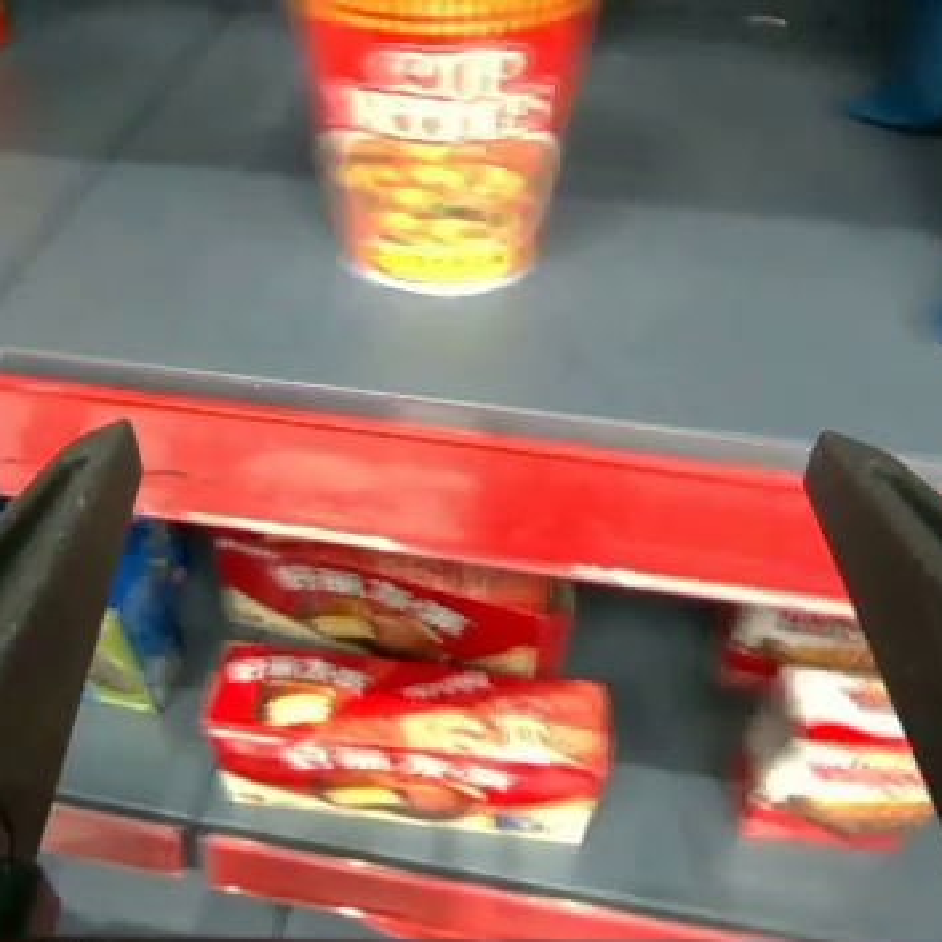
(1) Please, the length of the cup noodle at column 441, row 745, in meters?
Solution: 0.244 m
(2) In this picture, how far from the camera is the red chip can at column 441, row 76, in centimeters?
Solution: 24.8 cm
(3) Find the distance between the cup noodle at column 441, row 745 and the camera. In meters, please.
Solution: 0.522 m
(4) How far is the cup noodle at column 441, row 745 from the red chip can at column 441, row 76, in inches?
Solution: 15.2 in
